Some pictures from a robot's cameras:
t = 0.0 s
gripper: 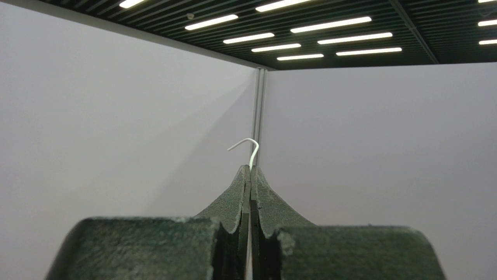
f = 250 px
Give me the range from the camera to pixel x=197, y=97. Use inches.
Pixel x=197, y=97 appears at a camera distance of 33.2 inches.
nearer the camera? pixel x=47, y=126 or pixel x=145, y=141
Between pixel x=47, y=126 and pixel x=145, y=141, the lens is nearest to pixel x=47, y=126.
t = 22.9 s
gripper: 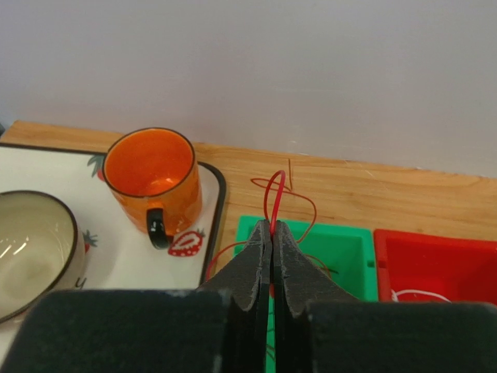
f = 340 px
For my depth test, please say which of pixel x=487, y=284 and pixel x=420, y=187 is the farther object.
Between pixel x=420, y=187 and pixel x=487, y=284, the one that lies farther from the camera is pixel x=420, y=187.
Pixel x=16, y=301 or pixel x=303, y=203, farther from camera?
Between pixel x=16, y=301 and pixel x=303, y=203, the object deeper in the scene is pixel x=303, y=203.
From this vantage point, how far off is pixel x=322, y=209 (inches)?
Pixel x=322, y=209 lies at roughly 15.7 inches from the camera.
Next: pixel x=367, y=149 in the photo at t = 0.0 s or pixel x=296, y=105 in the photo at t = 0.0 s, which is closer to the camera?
Looking at pixel x=367, y=149 in the photo at t = 0.0 s and pixel x=296, y=105 in the photo at t = 0.0 s, the camera sits closer to pixel x=367, y=149 in the photo at t = 0.0 s.
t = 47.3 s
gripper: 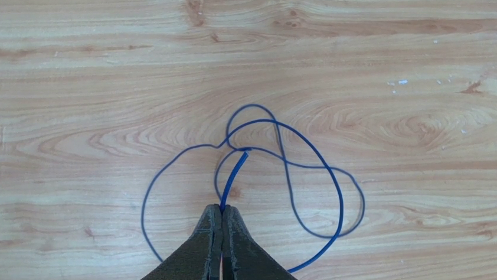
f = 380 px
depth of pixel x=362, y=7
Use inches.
By my estimate, pixel x=362, y=7 is 15.2 inches from the camera.
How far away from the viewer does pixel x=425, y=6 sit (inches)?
From where the picture was taken, pixel x=425, y=6 is about 15.6 inches away.
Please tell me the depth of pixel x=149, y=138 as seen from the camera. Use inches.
The z-distance from the camera to pixel x=149, y=138 is 13.4 inches.
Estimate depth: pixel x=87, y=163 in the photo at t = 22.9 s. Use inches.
The estimated depth of pixel x=87, y=163 in the photo at t = 22.9 s from the camera is 17.1 inches.
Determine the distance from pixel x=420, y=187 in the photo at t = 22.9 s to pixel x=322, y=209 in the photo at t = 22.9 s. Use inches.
Pixel x=322, y=209 in the photo at t = 22.9 s lies at a distance from pixel x=420, y=187 in the photo at t = 22.9 s of about 5.3 inches.
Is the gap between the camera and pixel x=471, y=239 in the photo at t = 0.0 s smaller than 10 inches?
Nope.
